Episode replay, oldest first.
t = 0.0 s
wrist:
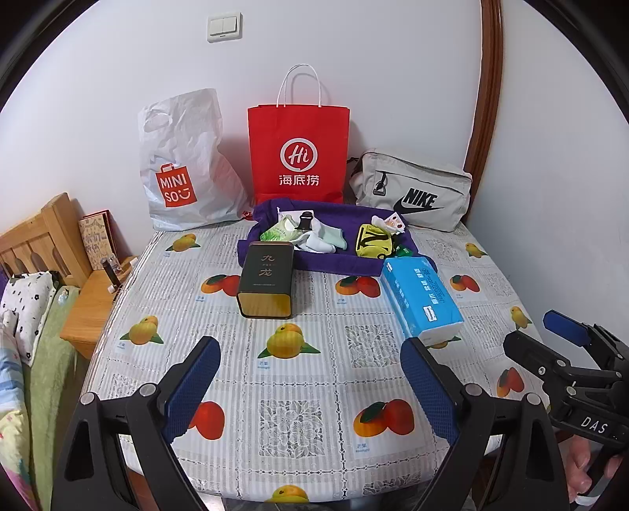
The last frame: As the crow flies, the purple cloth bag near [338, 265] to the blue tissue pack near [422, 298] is seventeen centimetres.
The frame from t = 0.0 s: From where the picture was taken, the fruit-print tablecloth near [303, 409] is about twenty-seven centimetres away.
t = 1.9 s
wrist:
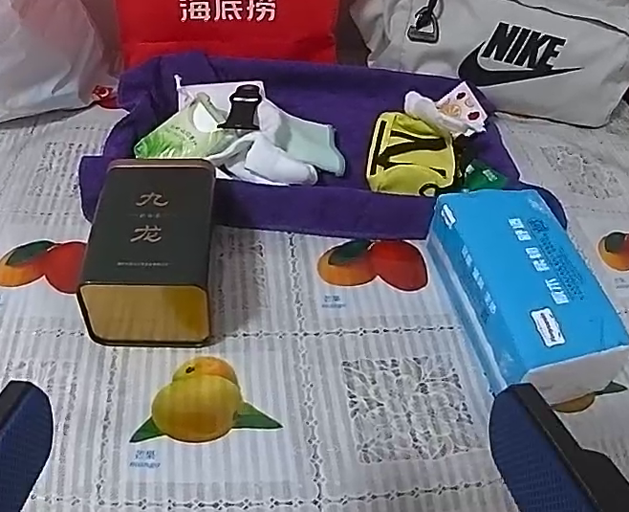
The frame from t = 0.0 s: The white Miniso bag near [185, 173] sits forty-two centimetres from the camera.
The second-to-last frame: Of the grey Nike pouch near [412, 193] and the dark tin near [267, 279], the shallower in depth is the dark tin.
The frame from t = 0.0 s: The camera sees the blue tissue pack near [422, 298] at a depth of thirty-four centimetres.
